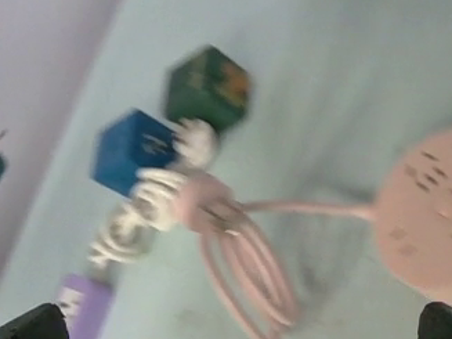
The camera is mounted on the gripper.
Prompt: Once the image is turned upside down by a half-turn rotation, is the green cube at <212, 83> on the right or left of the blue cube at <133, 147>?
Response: left

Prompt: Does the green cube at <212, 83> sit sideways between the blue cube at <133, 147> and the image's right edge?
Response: yes

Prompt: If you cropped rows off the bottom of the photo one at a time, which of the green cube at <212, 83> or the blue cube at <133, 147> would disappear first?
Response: the blue cube

